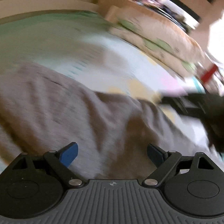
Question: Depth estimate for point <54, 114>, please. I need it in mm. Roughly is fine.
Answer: 167

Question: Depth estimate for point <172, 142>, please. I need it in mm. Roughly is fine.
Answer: 304

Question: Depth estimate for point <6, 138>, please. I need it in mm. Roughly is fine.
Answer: 126

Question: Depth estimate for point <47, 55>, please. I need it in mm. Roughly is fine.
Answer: 301

